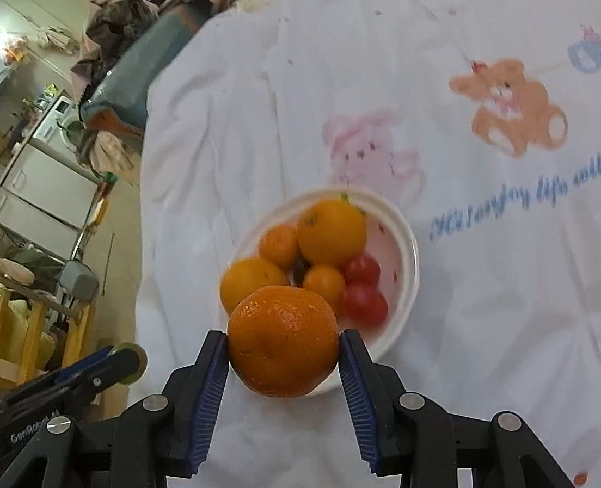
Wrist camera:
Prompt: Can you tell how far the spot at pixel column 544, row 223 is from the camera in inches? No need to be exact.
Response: About 8 inches from the camera.

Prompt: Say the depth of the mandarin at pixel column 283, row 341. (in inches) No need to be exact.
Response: Close to 4 inches.

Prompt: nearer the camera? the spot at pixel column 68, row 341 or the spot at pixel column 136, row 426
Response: The spot at pixel column 136, row 426 is the nearer one.

